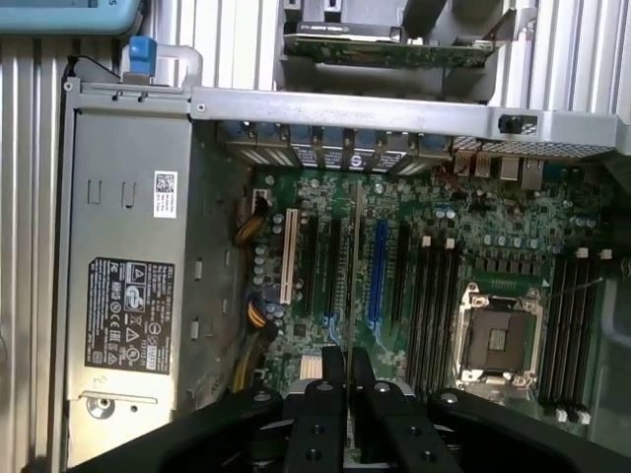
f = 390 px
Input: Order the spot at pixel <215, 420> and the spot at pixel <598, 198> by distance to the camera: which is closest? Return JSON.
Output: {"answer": "spot at pixel <215, 420>"}
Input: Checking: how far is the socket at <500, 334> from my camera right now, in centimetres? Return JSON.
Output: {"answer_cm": 35.3}
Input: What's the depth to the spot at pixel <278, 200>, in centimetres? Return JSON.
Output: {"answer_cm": 35.8}
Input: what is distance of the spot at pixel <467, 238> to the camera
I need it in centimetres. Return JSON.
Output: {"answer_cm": 35.1}
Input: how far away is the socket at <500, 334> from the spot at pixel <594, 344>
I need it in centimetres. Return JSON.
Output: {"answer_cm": 8.6}
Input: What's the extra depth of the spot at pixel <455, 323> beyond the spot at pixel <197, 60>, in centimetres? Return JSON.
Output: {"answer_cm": 11.4}
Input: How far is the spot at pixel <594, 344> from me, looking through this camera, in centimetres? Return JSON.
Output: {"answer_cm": 35.1}
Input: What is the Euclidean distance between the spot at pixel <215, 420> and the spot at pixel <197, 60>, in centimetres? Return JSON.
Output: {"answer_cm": 22.1}
